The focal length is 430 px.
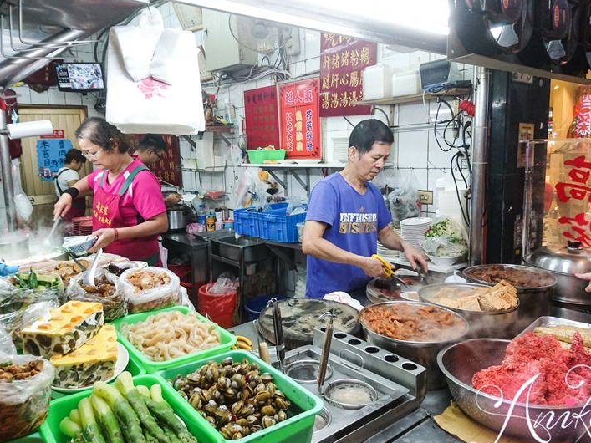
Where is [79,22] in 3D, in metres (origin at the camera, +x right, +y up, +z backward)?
(-0.77, 0.72, -1.53)

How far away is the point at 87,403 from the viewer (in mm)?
1066

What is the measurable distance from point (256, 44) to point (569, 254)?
172 inches

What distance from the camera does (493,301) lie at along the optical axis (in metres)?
1.76

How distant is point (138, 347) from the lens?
1.50m

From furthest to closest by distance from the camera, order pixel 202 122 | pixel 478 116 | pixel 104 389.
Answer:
pixel 478 116
pixel 202 122
pixel 104 389

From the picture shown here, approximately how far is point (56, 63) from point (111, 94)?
6702mm

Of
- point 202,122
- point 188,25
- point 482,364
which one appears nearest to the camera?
point 482,364

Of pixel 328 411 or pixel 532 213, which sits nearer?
pixel 328 411

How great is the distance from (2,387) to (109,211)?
7.84 feet

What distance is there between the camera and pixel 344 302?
2.16 metres

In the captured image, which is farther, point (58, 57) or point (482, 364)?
point (58, 57)

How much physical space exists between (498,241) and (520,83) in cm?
108

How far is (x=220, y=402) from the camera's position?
1154 mm

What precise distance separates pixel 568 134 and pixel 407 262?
216 centimetres

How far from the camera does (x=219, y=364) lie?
132 centimetres

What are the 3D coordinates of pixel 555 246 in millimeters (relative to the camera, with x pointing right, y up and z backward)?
(1549, -152, -2570)

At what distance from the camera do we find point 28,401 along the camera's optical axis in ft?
3.10

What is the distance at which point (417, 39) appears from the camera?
1843 millimetres

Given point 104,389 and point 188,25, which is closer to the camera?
point 104,389

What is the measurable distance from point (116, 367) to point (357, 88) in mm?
3792

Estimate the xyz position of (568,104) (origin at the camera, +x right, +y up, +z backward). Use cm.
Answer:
(261, 112, -411)

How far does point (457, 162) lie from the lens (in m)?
3.73
